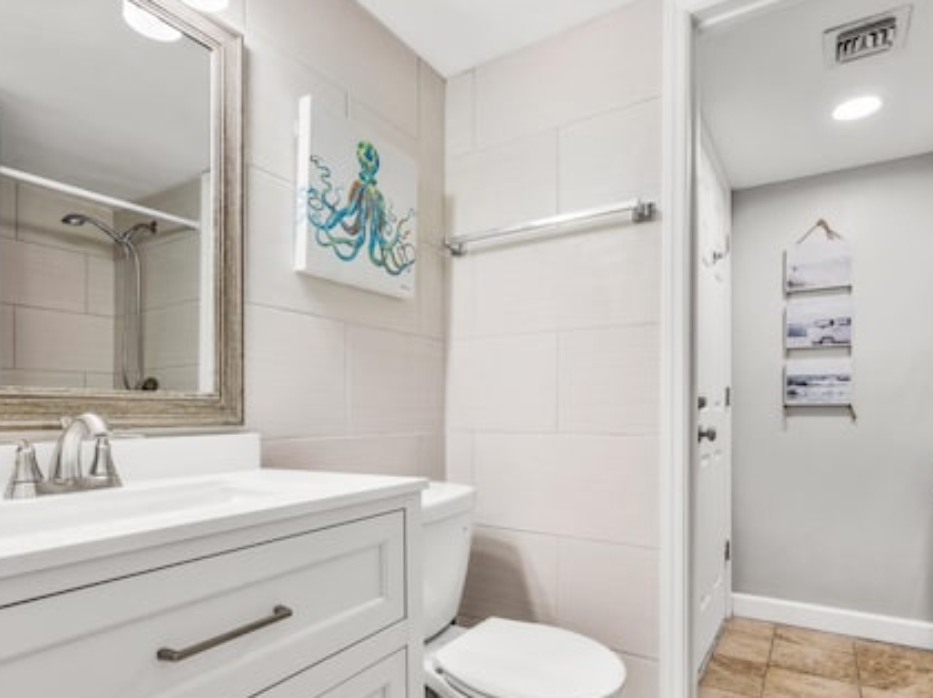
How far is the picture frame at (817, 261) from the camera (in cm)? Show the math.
Edges: (783, 264), (852, 264)
Actual size: about 32.1 cm
Size in pixels = 852 - 783 = 69 px
Focal length: about 570 px
Distance from the camera = focal length * actual size / size in pixels = 570 * 32.1 / 69 = 265.2 cm
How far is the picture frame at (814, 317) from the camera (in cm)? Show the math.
Edges: (783, 321), (852, 321)
Actual size: about 32.2 cm
Size in pixels = 852 - 783 = 69 px
Distance from the camera = focal length * actual size / size in pixels = 570 * 32.2 / 69 = 266.0 cm
